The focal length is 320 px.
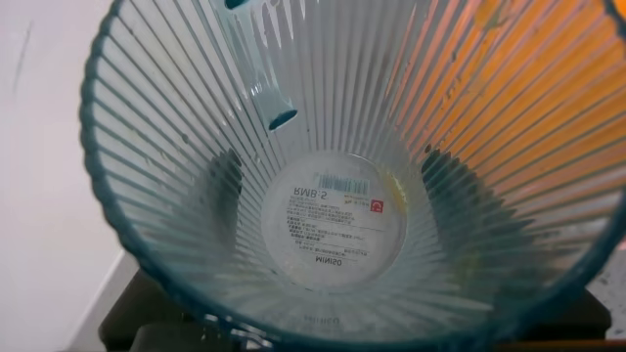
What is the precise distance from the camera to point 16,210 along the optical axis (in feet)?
1.097

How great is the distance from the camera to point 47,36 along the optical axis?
13.09 inches

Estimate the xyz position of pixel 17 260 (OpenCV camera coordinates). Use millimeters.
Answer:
(-312, 92, 337)

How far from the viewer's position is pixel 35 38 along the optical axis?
1.091ft

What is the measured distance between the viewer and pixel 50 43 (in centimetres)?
33.3

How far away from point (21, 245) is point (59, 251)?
0.040 m

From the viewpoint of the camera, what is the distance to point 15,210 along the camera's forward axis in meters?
0.334

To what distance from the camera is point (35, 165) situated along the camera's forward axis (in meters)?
0.334

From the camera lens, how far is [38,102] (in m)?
0.333

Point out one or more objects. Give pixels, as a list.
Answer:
- cup [333, 220]

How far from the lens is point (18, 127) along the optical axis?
33.3 cm

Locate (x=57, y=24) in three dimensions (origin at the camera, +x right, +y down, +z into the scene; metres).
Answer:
(-0.265, -0.160, 0.332)
